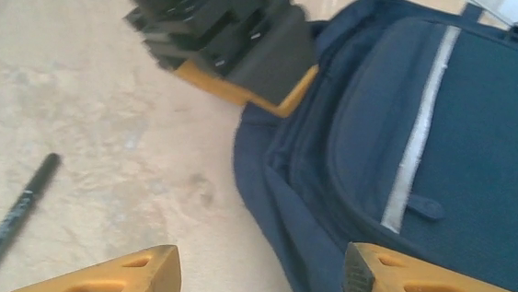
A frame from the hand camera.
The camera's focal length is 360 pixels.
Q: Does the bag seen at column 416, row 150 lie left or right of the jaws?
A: Right.
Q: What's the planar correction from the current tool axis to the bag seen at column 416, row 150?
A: Right 3.9 inches, then down 1.8 inches.
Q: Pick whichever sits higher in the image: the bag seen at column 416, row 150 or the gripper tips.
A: The bag seen at column 416, row 150.
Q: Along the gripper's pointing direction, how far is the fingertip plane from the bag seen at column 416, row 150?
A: 5.5 inches.
